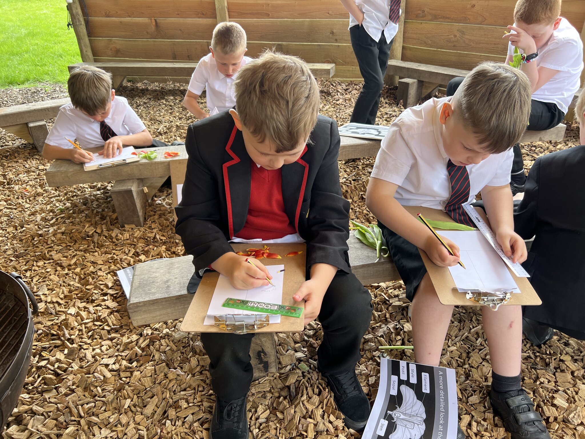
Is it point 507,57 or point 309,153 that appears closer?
point 309,153

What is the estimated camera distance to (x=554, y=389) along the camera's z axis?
4.70 feet

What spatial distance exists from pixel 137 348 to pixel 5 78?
215 inches

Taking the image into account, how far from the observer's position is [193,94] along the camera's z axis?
274 centimetres

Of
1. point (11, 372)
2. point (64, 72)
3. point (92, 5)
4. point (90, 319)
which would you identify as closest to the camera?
point (11, 372)

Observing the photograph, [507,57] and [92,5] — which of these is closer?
[507,57]

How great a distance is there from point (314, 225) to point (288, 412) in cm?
66

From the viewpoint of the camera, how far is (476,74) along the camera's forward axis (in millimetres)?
1206

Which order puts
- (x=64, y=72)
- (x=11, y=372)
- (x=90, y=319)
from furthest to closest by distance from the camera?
1. (x=64, y=72)
2. (x=90, y=319)
3. (x=11, y=372)

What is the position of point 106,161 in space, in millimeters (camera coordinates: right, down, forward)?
(-1039, -325, 2191)

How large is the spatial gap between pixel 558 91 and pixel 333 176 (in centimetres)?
189

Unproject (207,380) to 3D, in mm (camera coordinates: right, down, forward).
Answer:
(-319, 603, 1471)

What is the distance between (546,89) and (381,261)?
1.73 meters

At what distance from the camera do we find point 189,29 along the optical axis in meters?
4.61

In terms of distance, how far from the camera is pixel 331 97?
4250 millimetres

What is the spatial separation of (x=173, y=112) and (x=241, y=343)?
338cm

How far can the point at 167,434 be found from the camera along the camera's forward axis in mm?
1304

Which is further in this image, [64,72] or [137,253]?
[64,72]

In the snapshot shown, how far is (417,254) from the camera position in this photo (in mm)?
1395

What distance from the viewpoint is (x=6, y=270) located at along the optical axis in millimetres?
2039

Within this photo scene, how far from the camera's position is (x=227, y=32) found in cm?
222

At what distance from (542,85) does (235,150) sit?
2.07 metres

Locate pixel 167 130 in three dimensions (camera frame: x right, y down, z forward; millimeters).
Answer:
(-1142, -815, 3588)
